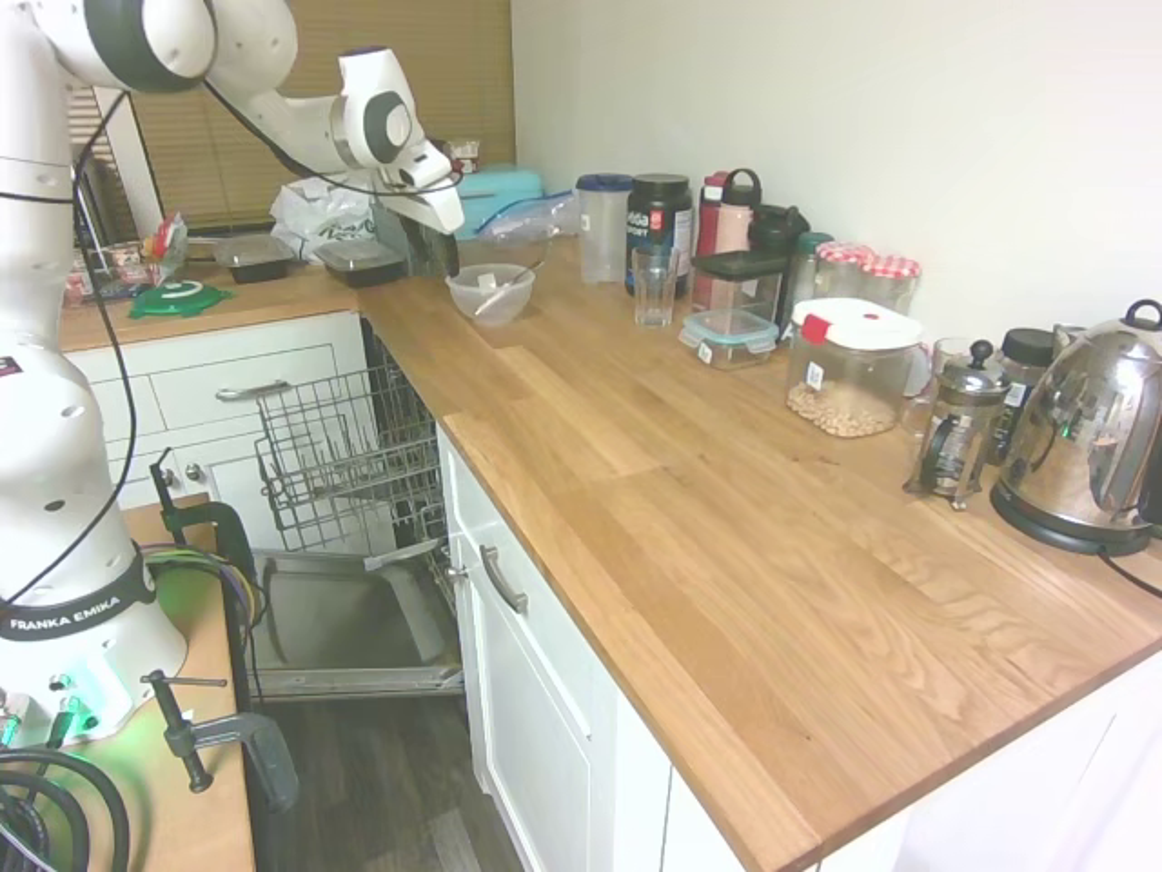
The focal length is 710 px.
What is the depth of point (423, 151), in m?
1.040
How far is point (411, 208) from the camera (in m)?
1.110
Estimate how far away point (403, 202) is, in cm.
111.7
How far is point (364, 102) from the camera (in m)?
0.908
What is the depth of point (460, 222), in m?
1.073
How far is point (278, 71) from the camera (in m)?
0.743
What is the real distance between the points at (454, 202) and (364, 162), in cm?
15.2
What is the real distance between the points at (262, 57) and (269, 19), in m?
0.036
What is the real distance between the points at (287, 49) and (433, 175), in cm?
30.2
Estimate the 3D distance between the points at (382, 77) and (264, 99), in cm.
15.9
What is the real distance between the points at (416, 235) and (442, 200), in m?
0.170
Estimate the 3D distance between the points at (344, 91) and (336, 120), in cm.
4.5
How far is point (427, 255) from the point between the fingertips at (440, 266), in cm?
4.0
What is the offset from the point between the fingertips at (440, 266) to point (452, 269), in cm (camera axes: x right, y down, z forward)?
2.9, 1.6, -4.0
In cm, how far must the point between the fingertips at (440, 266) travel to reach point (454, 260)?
5.9
